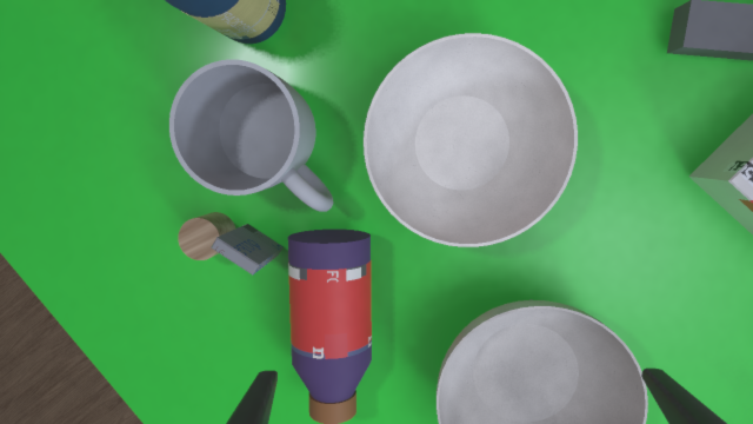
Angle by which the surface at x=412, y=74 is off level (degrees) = 64
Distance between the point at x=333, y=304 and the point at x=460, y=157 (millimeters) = 118
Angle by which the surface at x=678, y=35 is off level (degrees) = 90
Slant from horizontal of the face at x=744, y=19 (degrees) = 0
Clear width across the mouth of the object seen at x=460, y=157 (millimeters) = 108
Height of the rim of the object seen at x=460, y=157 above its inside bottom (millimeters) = 45
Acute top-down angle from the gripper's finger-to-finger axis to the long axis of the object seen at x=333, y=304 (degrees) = 90
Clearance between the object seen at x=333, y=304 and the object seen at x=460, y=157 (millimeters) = 26
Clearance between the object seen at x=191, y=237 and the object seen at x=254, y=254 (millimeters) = 5
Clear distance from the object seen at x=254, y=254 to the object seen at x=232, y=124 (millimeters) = 26
